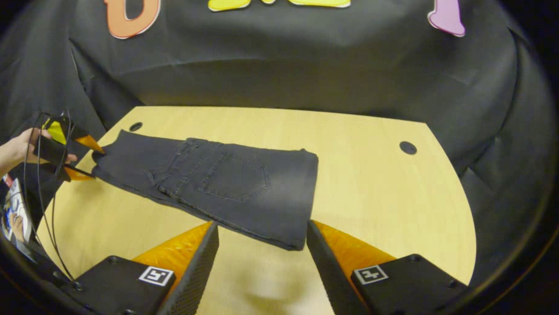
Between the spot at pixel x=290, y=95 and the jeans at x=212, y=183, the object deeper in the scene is the spot at pixel x=290, y=95.
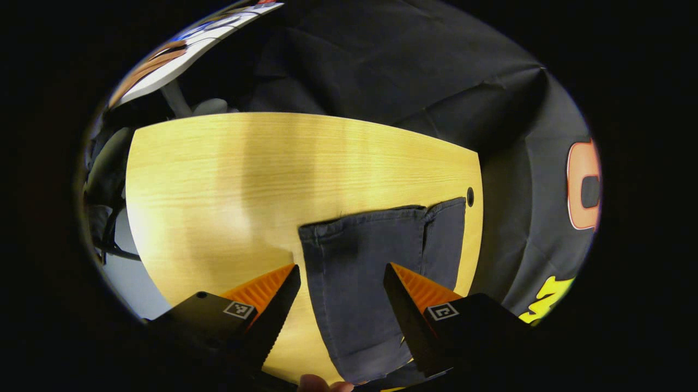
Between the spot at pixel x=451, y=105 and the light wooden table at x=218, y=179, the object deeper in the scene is the spot at pixel x=451, y=105.
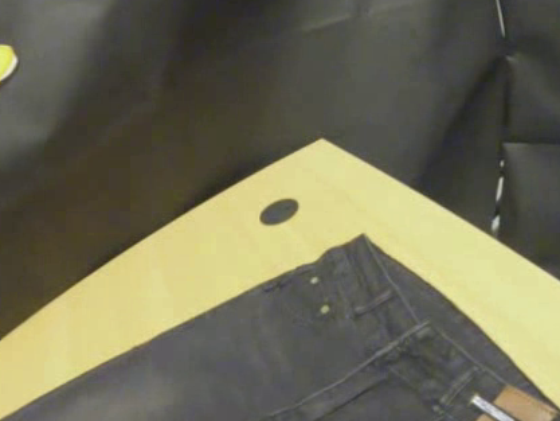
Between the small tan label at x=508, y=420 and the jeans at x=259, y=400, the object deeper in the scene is the jeans.
